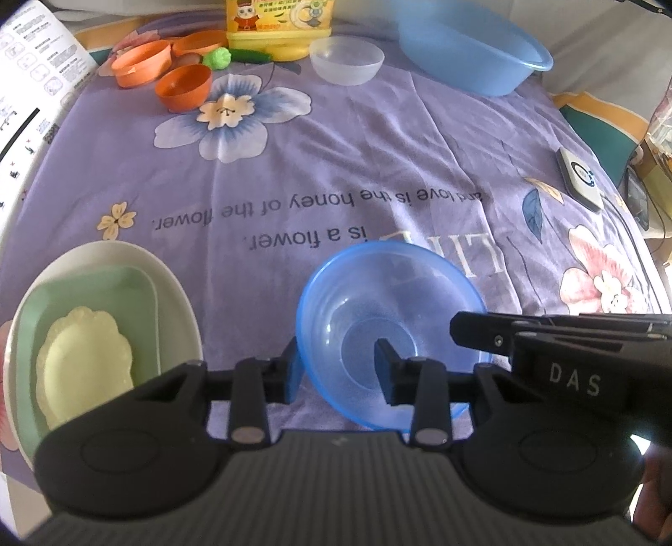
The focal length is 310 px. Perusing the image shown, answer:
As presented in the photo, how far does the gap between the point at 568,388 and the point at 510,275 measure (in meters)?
0.186

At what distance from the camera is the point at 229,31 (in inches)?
12.67

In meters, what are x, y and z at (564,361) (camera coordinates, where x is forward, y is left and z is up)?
(0.069, -0.064, -0.026)

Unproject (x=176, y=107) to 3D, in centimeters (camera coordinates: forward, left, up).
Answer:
(26.8, 17.3, 17.4)

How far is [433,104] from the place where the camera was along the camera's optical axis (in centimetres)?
33.8

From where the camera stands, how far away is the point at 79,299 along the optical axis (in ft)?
0.554

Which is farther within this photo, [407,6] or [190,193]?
[407,6]

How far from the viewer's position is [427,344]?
0.187m

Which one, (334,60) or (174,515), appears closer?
(174,515)

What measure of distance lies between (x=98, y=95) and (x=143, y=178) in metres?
0.246

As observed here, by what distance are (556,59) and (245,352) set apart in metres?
0.781

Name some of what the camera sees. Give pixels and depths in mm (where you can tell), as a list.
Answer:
- bench (378, 147): 281 mm
- translucent blue bowl (391, 336)
- stacked plates (63, 294)

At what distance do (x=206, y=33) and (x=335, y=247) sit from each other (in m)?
0.443

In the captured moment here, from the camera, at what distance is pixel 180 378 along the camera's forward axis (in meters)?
0.086

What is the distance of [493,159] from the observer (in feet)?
0.988

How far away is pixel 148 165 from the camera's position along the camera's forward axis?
24.6cm

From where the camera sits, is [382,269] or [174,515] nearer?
[174,515]

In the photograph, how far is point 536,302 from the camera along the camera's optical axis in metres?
0.222
